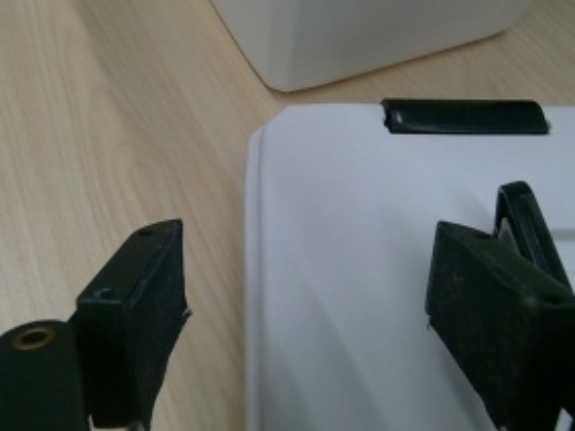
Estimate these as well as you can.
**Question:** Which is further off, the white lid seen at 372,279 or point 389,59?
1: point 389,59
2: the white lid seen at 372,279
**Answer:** 1

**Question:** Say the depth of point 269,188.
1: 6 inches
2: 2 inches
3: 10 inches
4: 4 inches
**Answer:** 1

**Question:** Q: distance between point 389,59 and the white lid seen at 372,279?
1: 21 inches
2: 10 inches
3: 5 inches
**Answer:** 3

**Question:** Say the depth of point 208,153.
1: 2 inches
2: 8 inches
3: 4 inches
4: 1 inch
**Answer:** 2

